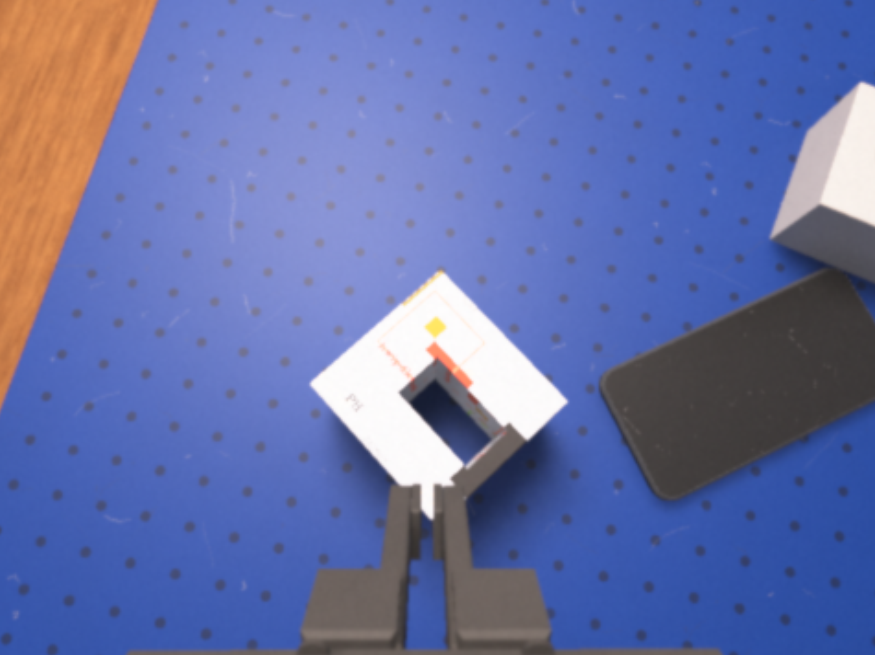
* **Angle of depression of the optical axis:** 76°
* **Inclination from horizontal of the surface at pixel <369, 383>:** 0°
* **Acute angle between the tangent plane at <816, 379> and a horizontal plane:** 0°
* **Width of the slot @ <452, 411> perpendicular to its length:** 2.4 cm
